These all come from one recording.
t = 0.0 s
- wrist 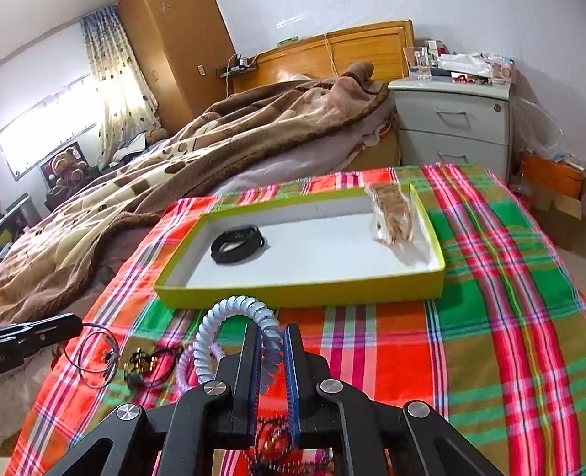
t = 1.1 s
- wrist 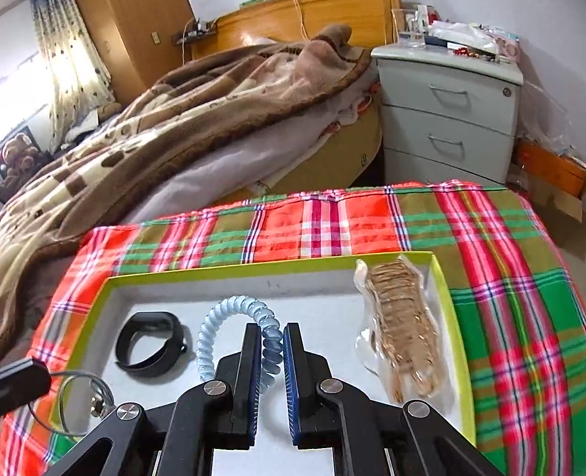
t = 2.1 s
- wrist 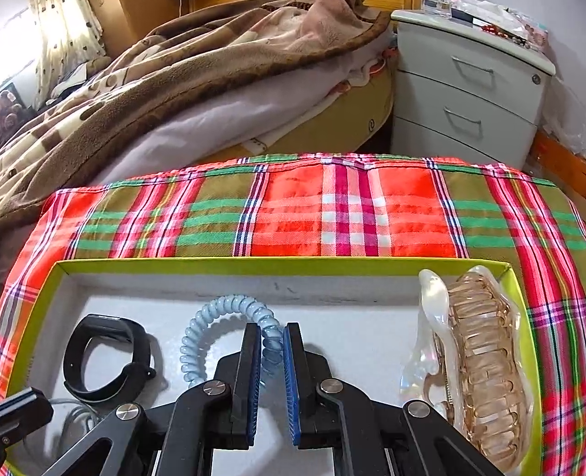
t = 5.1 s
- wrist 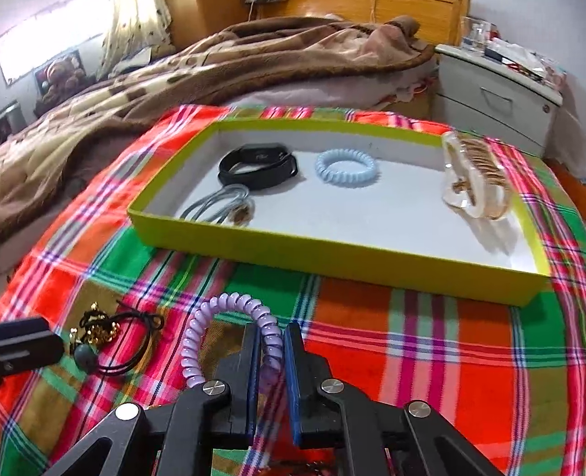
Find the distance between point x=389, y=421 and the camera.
Point x=389, y=421 sits about 6.4 cm away.
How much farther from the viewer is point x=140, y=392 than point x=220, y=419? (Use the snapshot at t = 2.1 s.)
My estimate is 5.1 cm.
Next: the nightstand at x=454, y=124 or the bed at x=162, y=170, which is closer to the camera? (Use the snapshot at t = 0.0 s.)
The nightstand is nearer.
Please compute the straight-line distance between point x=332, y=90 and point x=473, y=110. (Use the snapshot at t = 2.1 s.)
Just about 35.4 cm.
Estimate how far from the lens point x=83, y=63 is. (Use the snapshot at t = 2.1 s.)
144.3 cm.
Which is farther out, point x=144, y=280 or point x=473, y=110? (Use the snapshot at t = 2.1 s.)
point x=473, y=110
